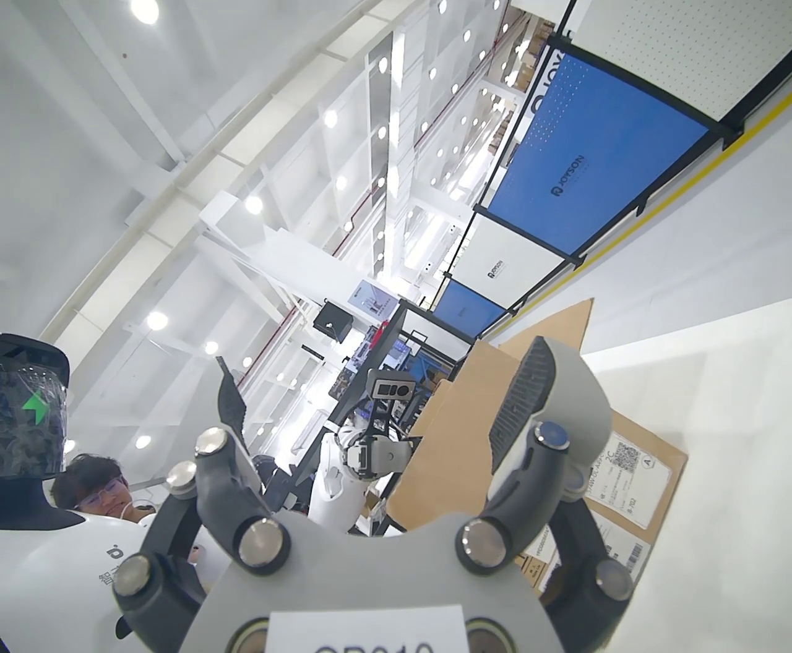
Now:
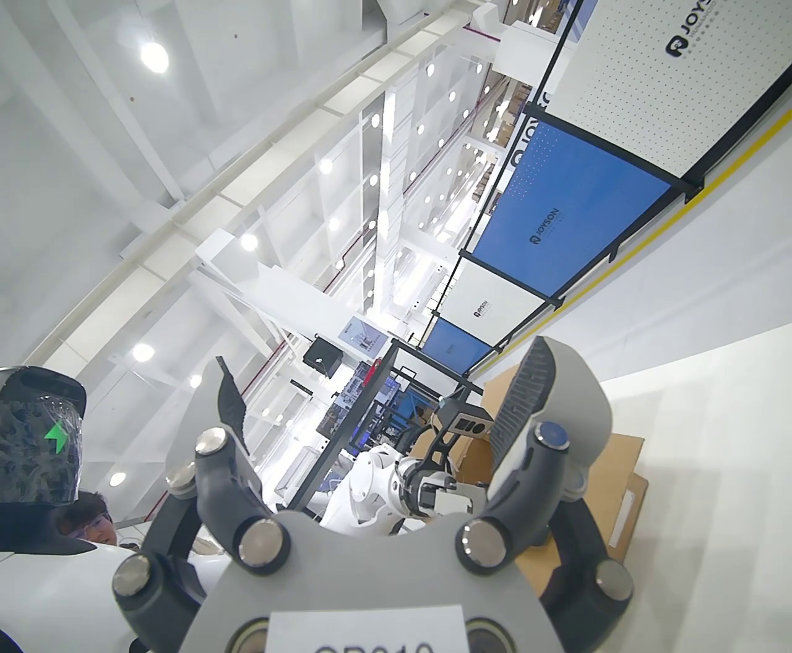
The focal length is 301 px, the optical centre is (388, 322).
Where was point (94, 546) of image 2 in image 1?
[83, 519]
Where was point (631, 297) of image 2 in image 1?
[658, 254]
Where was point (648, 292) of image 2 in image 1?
[678, 248]
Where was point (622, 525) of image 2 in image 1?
[655, 503]
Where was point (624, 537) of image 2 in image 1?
[657, 516]
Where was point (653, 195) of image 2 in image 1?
[688, 140]
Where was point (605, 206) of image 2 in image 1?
[635, 153]
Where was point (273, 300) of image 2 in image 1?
[282, 264]
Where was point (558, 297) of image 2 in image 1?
[579, 255]
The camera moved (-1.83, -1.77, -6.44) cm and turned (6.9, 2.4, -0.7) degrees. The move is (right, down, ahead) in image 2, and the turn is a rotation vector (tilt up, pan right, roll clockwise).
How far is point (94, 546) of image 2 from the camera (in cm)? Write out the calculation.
Same point in image 1: (83, 519)
Lens distortion: too large to triangulate
Depth by eye: about 39.6 cm
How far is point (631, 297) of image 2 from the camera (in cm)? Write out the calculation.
Same point in image 1: (658, 254)
Lens distortion: too large to triangulate
Depth by eye: about 185.5 cm
